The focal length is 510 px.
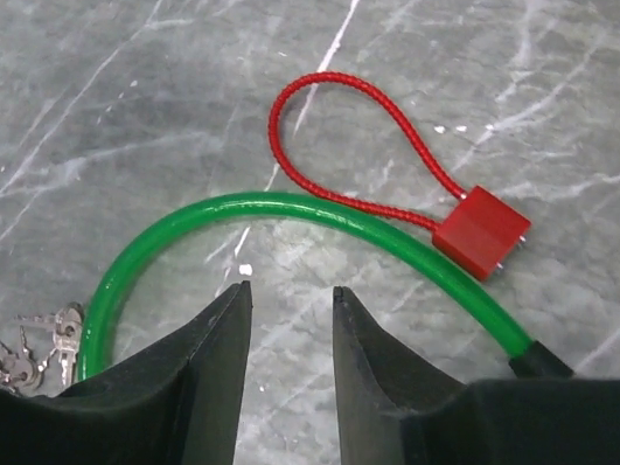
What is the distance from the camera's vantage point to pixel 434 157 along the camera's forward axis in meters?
0.254

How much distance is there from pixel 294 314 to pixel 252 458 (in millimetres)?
74

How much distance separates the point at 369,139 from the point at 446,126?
39 mm

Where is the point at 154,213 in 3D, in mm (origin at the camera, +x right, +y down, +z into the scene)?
(-86, -11, 278)

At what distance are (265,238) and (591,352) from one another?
0.536 feet

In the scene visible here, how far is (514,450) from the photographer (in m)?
0.031

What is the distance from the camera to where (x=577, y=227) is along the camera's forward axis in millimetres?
238

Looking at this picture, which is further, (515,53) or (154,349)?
(515,53)

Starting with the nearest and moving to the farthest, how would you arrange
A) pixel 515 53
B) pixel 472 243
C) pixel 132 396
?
pixel 132 396, pixel 472 243, pixel 515 53

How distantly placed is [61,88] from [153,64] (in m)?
0.060

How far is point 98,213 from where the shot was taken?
0.284 meters

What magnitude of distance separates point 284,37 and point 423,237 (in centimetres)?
13.3

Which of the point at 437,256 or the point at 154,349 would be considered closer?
the point at 154,349

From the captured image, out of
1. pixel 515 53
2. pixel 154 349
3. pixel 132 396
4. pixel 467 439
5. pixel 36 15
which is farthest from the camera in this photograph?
pixel 36 15

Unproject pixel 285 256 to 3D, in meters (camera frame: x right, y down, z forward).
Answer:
(-0.013, 0.012, 0.261)

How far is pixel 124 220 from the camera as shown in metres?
0.281

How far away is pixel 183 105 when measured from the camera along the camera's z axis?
0.929 ft

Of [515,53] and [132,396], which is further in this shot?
[515,53]

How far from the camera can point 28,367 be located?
10.99 inches

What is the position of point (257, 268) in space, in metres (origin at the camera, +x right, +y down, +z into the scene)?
(-0.027, 0.018, 0.263)

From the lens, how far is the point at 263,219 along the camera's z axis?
0.873 feet

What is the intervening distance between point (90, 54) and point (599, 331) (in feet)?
1.019

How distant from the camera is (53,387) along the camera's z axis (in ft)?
0.903
